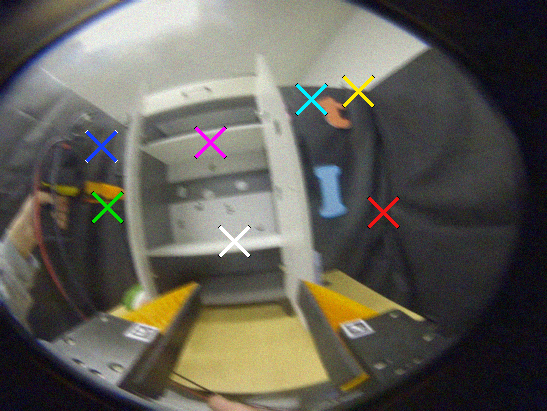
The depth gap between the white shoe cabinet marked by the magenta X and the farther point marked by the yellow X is 309 mm.
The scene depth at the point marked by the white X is 647 mm.
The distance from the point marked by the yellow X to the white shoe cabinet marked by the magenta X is 1125 mm.
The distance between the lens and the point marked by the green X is 778 mm.
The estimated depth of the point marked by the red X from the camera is 934 mm.
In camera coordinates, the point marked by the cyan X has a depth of 953 mm.
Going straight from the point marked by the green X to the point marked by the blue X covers 496 mm.
